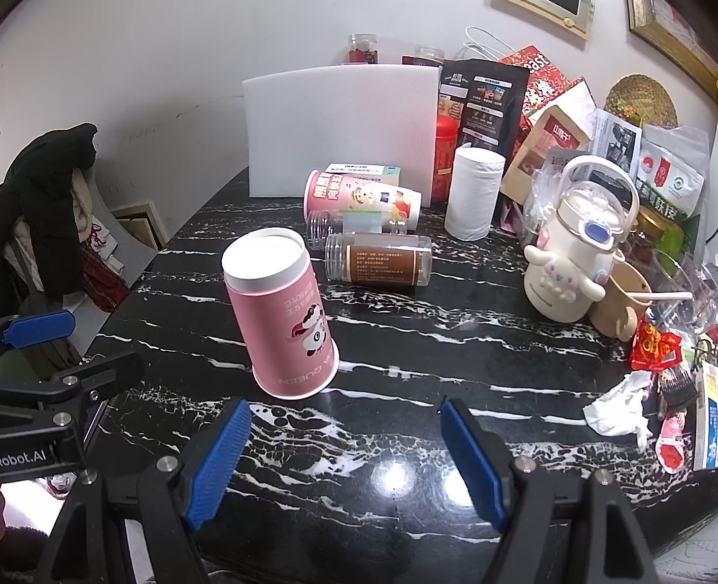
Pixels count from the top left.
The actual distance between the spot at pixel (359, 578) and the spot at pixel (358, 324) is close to 10.0 in.
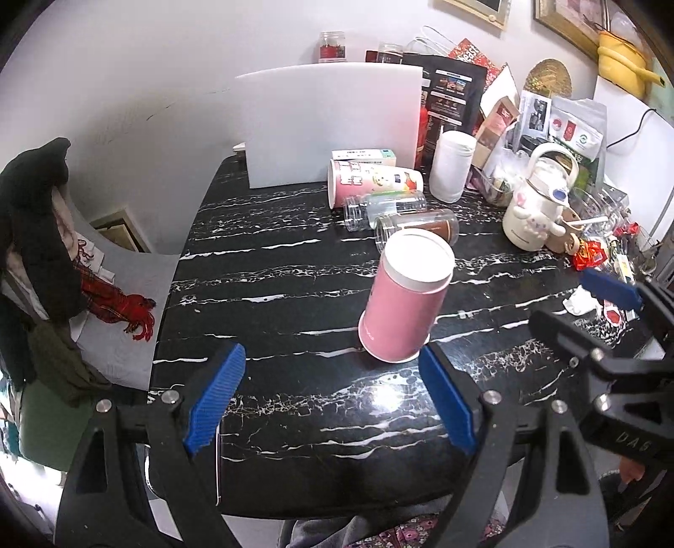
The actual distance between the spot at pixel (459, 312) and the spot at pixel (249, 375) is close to 11.1 in.
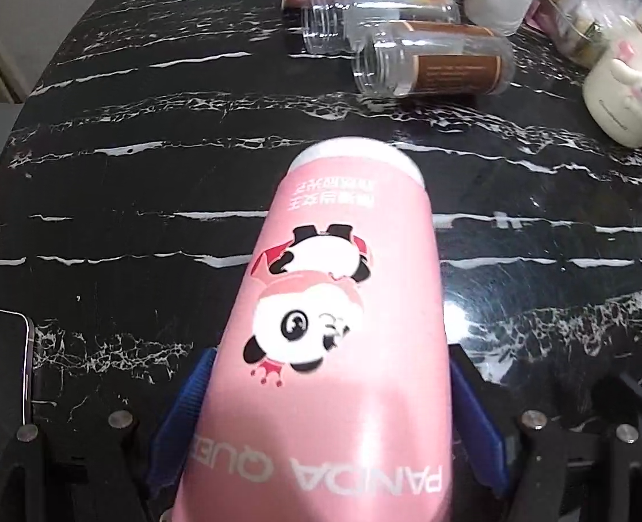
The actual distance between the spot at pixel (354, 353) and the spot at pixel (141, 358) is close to 5.9 in.
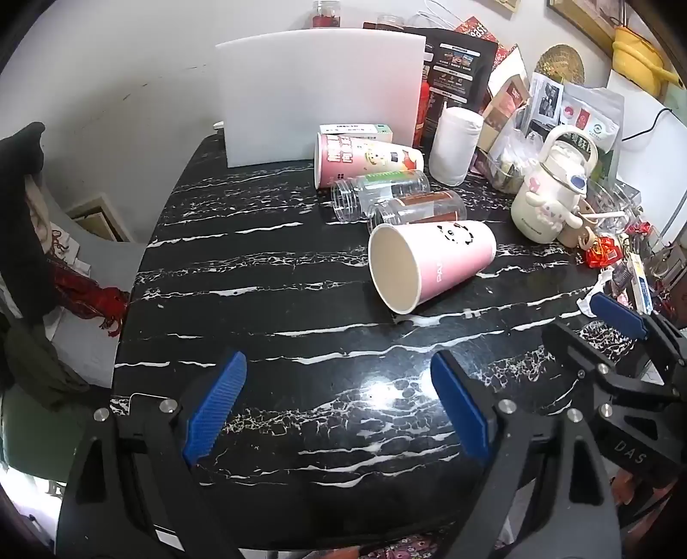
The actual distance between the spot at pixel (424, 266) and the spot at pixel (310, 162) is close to 13.3 in.
